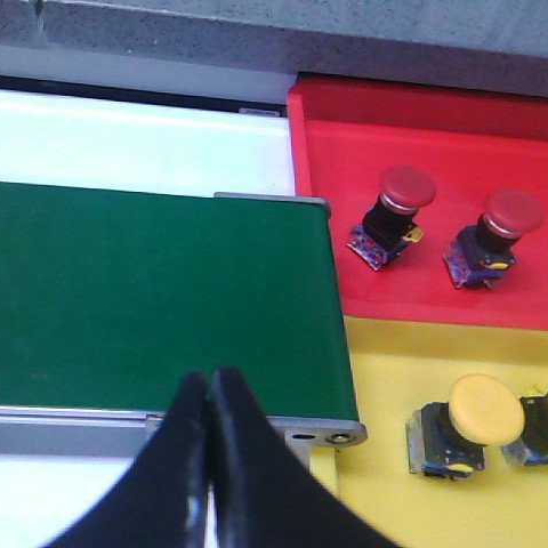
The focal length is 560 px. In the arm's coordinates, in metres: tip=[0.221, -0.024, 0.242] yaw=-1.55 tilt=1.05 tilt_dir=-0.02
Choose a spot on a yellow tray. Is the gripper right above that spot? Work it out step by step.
Yellow tray: pixel (408, 362)
Where the gripper would land: below the picture
Error right in the picture ≈ 0.145 m
Error up in the picture ≈ 0.140 m
Picture right, in the arm's axes = (cos(yaw), sin(yaw)) = (cos(-1.55), sin(-1.55)) = (0.021, -1.000)
Picture up, in the arm's axes = (-sin(yaw), cos(yaw)) = (1.000, 0.021)
Move = error right × picture right + error up × picture up = 0.145 × (0.021, -1.000) + 0.140 × (1.000, 0.021) = (0.143, -0.142) m
Goal = tip + move = (0.221, -0.024) + (0.143, -0.142) = (0.364, -0.166) m
Length of the move = √(0.143² + (-0.142)²) = 0.202 m
Lined up (within 0.02 m)? 0.202 ≥ 0.02, so no
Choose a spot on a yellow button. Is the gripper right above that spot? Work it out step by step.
Yellow button: pixel (486, 411)
Where the gripper would land: below the picture
Error right in the picture ≈ 0.147 m
Error up in the picture ≈ 0.073 m
Picture right, in the arm's axes = (cos(yaw), sin(yaw)) = (cos(-1.55), sin(-1.55)) = (0.021, -1.000)
Picture up, in the arm's axes = (-sin(yaw), cos(yaw)) = (1.000, 0.021)
Move = error right × picture right + error up × picture up = 0.147 × (0.021, -1.000) + 0.073 × (1.000, 0.021) = (0.076, -0.145) m
Goal = tip + move = (0.221, -0.024) + (0.076, -0.145) = (0.297, -0.169) m
Length of the move = √(0.076² + (-0.145)²) = 0.164 m
Lined up (within 0.02 m)? 0.164 ≥ 0.02, so no
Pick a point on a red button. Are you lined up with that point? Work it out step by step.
Red button: pixel (408, 185)
Where the gripper would land: below the picture
Error right in the picture ≈ 0.140 m
Error up in the picture ≈ 0.229 m
Picture right, in the arm's axes = (cos(yaw), sin(yaw)) = (cos(-1.55), sin(-1.55)) = (0.021, -1.000)
Picture up, in the arm's axes = (-sin(yaw), cos(yaw)) = (1.000, 0.021)
Move = error right × picture right + error up × picture up = 0.140 × (0.021, -1.000) + 0.229 × (1.000, 0.021) = (0.232, -0.135) m
Goal = tip + move = (0.221, -0.024) + (0.232, -0.135) = (0.453, -0.159) m
Length of the move = √(0.232² + (-0.135)²) = 0.268 m
Lined up (within 0.02 m)? 0.268 ≥ 0.02, so no
